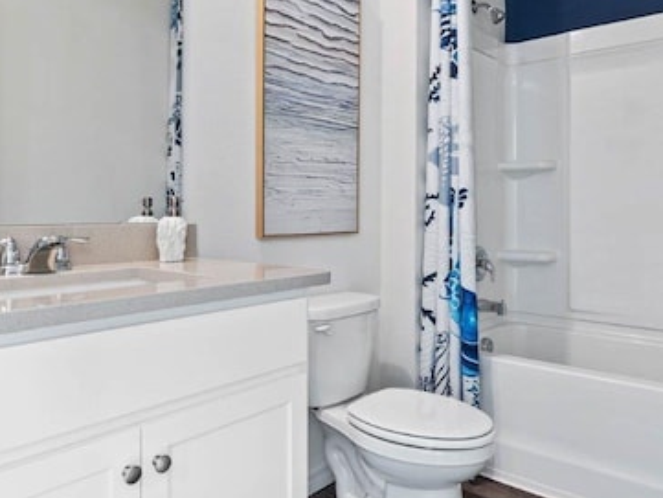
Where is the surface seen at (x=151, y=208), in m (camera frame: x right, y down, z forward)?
(-0.51, -0.12, 1.66)

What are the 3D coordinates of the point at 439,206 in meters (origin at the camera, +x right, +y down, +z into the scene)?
(0.44, -0.17, 2.28)

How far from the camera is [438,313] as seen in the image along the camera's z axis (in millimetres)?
2291

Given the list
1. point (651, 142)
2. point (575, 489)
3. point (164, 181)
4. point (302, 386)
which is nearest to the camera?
point (302, 386)

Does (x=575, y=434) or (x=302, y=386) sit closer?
(x=302, y=386)

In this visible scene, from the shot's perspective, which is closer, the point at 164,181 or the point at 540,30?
the point at 164,181

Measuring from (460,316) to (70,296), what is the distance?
5.05ft

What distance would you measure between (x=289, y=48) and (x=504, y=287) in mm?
1687

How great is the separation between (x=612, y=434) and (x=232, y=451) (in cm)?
144

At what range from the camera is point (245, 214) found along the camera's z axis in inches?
74.4

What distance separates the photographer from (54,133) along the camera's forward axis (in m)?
1.45

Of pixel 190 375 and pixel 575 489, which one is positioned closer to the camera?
pixel 190 375

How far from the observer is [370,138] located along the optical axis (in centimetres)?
240

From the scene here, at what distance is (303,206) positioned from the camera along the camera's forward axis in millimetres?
2077

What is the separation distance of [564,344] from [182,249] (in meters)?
1.96

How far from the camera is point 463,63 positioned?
221cm

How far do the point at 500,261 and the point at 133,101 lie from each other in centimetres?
201

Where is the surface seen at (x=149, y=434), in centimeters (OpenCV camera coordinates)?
(-32, 33, 103)

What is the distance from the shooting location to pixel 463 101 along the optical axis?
2.20 meters

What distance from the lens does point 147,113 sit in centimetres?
163

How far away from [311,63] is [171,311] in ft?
4.26

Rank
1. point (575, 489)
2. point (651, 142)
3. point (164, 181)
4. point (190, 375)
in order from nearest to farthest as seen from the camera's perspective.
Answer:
point (190, 375) < point (164, 181) < point (575, 489) < point (651, 142)

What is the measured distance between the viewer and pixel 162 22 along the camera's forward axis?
1.65 m
